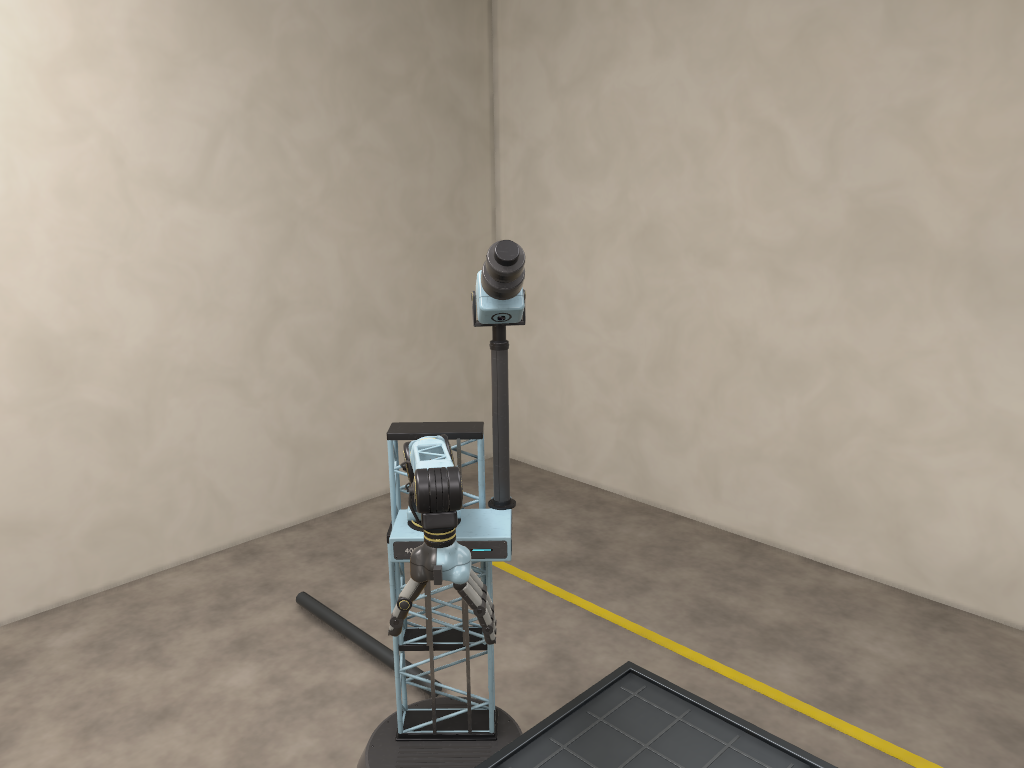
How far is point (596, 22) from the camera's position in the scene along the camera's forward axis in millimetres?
4934

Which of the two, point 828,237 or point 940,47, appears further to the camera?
point 828,237

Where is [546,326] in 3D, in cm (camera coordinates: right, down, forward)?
(24.7, -41.2, 572.8)

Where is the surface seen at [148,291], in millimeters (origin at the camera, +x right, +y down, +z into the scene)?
(-1924, -490, 4230)

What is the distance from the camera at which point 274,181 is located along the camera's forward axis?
4.621m

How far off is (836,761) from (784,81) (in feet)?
10.581

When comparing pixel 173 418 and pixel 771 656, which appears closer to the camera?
pixel 771 656

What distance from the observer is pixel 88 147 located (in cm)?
391.1

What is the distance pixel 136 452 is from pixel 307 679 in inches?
65.48

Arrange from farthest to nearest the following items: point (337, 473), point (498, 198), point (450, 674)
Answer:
point (498, 198)
point (337, 473)
point (450, 674)

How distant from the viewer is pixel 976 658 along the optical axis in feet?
11.938

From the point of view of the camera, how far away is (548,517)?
17.013 ft

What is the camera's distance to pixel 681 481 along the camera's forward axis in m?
5.134

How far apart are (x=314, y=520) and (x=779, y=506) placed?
9.501 ft

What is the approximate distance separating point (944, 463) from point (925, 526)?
0.358 metres

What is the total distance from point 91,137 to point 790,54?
353.7 cm

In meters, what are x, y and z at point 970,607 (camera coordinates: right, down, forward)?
(2.298, 1.120, 4.005)

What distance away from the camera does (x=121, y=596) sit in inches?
168.35

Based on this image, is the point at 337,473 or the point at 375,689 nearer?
the point at 375,689

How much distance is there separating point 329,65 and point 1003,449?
416.1 cm

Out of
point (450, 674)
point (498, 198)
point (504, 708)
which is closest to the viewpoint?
point (504, 708)

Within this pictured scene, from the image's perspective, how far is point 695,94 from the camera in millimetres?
4549

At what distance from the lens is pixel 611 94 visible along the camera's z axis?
16.260ft
